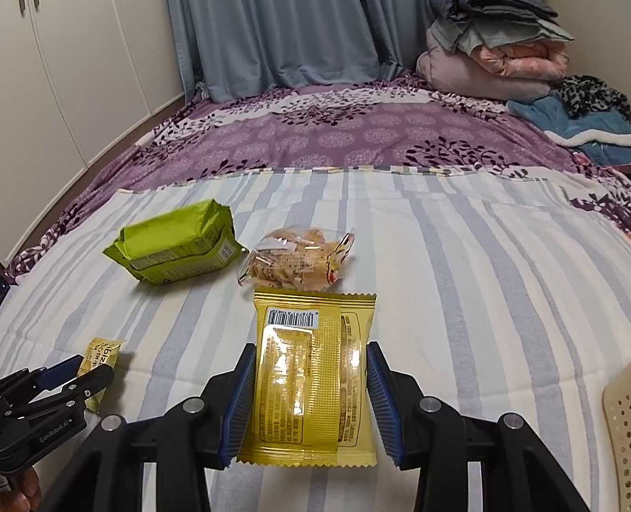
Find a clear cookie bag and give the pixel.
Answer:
(299, 262)

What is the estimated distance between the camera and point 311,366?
10.4 centimetres

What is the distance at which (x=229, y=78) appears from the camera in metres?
1.167

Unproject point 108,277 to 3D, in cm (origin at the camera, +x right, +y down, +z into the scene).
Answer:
(-29.6, 2.5, 33.6)

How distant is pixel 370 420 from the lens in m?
0.095

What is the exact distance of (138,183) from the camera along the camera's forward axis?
71.7 cm

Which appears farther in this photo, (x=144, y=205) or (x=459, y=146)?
(x=459, y=146)

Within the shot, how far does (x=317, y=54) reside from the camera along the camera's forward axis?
1112 mm

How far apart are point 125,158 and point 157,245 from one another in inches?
35.50

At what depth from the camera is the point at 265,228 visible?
0.361 m

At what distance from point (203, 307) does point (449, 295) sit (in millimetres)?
231

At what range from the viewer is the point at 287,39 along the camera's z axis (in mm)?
1063

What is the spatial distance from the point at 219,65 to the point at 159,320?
1354 millimetres

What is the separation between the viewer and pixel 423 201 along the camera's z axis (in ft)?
1.240

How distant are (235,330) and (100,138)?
0.998 metres

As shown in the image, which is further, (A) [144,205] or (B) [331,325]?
(A) [144,205]

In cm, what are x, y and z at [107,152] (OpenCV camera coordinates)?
(-75.1, -39.4, 80.3)

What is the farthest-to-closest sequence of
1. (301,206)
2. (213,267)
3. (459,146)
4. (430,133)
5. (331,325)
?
(430,133), (459,146), (301,206), (213,267), (331,325)

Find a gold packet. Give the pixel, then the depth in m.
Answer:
(308, 379), 0.100 m
